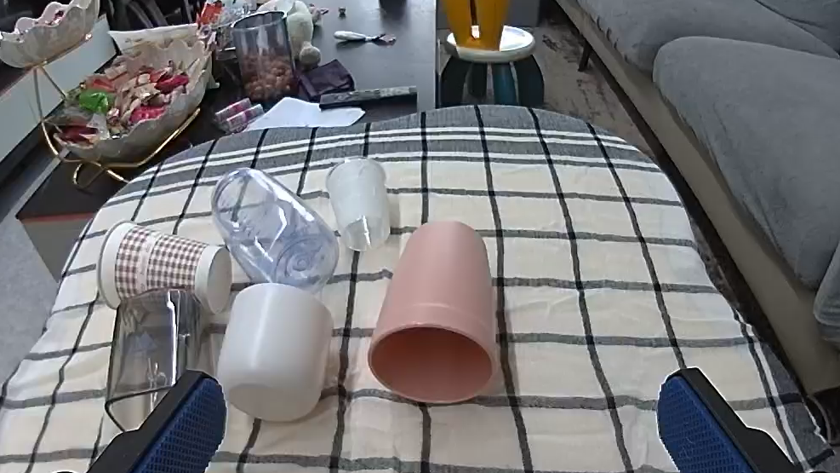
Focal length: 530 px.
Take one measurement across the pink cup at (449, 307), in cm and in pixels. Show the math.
Physical size ≈ 11.8 cm
Endpoints: (417, 402), (475, 231)
Size in pixels = sqrt((475 - 417)^2 + (402 - 231)^2) = 181 px
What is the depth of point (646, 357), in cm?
32.7
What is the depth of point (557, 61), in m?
1.95
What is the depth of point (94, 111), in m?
0.67
